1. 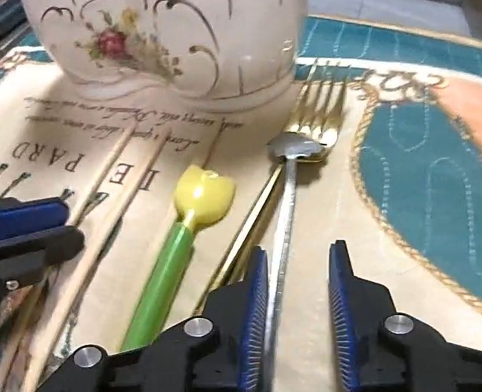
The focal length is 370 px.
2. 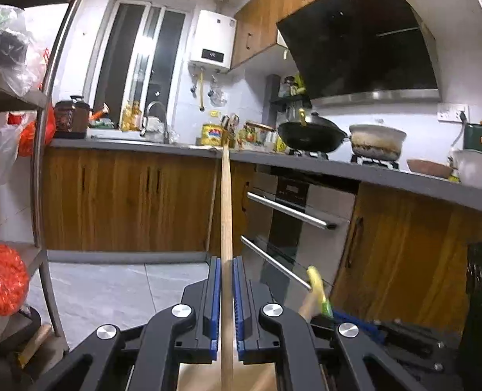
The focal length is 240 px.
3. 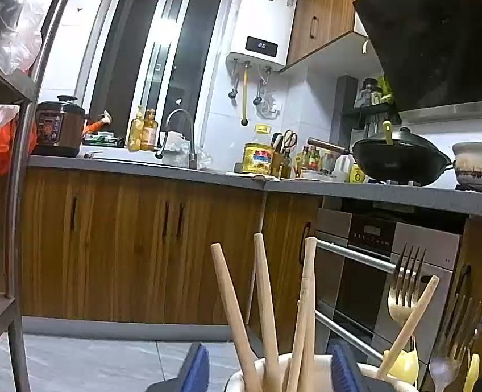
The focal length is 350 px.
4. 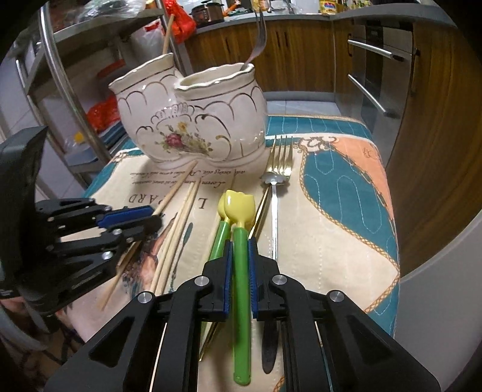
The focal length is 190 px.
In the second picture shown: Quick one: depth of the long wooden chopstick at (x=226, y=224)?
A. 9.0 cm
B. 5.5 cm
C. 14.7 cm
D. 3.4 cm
C.
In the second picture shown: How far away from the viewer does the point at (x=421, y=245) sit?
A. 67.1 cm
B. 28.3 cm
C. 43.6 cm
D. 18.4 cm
C.
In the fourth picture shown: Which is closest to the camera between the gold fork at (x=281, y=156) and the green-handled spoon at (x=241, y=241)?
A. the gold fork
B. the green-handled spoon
B.
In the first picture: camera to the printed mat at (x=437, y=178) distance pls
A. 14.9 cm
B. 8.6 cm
A.
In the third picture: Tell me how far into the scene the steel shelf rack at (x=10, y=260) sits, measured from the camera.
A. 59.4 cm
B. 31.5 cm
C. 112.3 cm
A.
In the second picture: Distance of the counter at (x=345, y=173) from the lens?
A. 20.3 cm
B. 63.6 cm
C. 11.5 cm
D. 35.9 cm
B.
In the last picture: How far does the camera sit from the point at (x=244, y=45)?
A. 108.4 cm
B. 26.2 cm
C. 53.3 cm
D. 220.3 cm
A.
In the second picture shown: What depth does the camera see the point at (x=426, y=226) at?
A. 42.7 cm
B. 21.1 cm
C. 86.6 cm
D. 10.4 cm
A.
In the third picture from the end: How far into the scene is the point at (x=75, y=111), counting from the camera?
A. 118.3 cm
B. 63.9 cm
A.
